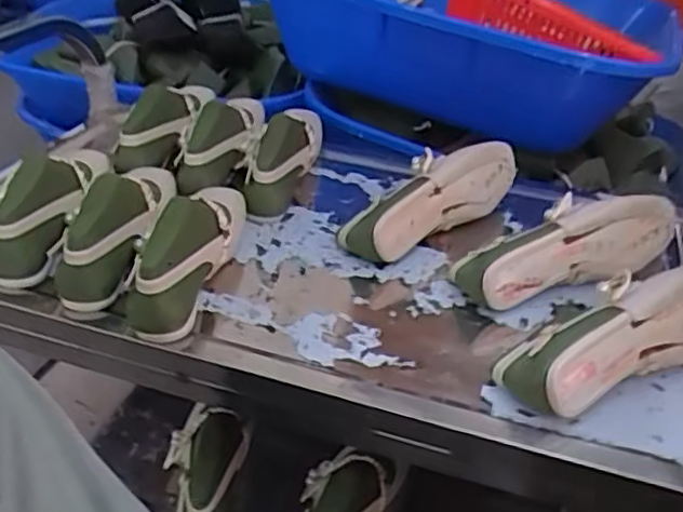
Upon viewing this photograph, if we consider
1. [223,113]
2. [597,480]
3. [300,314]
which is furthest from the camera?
[223,113]

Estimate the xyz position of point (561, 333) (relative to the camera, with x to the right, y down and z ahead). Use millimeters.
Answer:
(178, 62, 556)

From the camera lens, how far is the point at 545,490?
1.733ft

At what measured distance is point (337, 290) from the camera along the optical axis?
695 mm

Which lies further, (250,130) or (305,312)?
(250,130)

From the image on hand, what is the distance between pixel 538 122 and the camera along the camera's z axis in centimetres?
97.6

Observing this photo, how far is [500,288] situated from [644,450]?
0.613ft

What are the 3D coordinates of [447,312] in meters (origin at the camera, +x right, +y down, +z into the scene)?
(0.104, 0.055, 0.671)

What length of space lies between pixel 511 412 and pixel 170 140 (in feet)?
1.857

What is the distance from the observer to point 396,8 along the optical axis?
88.3cm

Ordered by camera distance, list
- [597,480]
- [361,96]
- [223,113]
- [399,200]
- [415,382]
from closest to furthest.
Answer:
[597,480]
[415,382]
[399,200]
[223,113]
[361,96]

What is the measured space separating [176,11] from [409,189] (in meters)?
0.812

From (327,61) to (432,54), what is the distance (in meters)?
0.213

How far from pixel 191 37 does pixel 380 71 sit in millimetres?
407

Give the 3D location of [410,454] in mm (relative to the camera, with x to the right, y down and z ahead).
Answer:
(56, 161, 559)

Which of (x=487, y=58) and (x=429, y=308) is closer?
(x=429, y=308)

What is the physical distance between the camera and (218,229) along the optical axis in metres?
0.672

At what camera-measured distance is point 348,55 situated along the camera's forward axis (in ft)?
3.417

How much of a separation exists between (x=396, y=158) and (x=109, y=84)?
0.435 metres

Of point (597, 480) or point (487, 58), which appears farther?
point (487, 58)

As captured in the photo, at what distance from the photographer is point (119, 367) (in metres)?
0.630

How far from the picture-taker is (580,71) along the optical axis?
80.5 centimetres

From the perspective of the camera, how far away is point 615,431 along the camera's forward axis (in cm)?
53.6
